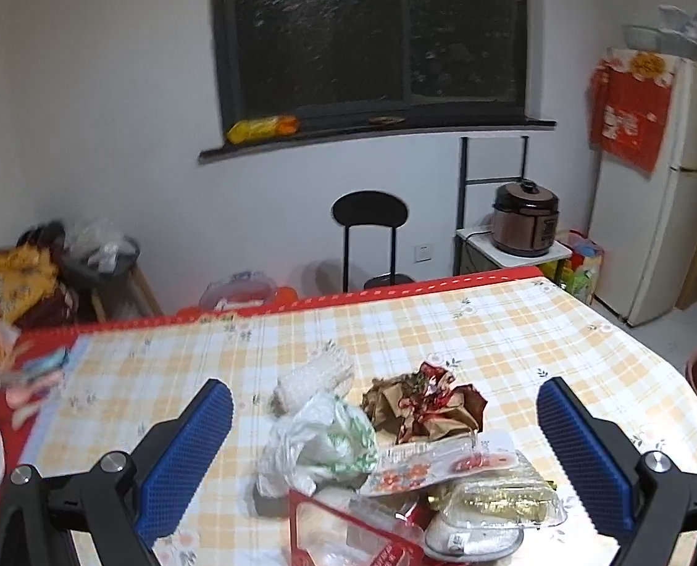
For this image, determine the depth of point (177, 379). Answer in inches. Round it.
23 inches

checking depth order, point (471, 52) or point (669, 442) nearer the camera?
point (669, 442)

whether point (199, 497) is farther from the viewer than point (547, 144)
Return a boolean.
false

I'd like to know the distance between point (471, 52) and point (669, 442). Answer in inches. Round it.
66 inches

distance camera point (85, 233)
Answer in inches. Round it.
41 inches

